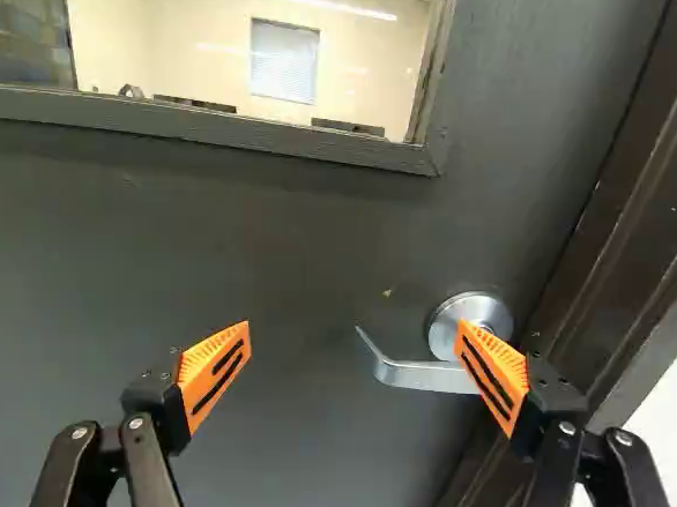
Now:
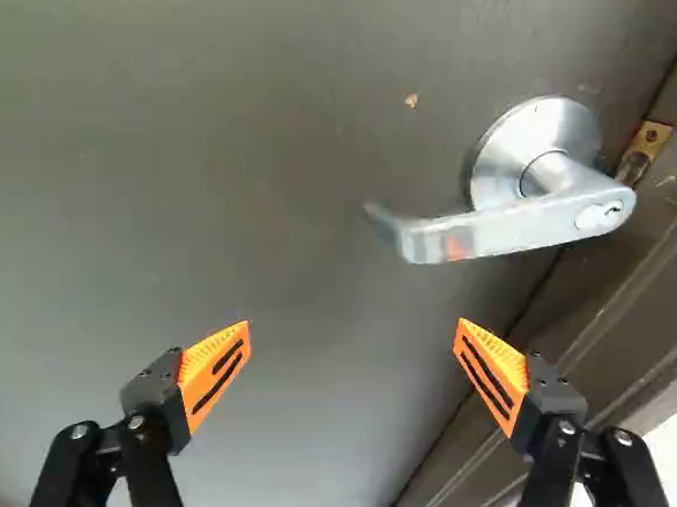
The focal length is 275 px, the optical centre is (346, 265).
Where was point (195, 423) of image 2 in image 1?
on the gripper
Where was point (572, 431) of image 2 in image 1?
on the gripper
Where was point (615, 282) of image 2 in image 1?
hidden
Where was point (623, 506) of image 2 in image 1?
on the gripper
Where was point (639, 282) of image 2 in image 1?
hidden
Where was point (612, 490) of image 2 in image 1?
on the gripper
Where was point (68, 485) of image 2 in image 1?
on the gripper
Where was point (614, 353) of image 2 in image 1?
hidden
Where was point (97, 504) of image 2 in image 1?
on the gripper
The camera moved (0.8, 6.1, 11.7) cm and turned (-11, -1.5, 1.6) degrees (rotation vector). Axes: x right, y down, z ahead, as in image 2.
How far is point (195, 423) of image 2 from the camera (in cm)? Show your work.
Match in image 1: it moves with the camera, so can't triangulate
Estimated depth: about 12.9 cm
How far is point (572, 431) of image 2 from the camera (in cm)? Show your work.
Match in image 1: it moves with the camera, so can't triangulate
Estimated depth: about 10.1 cm
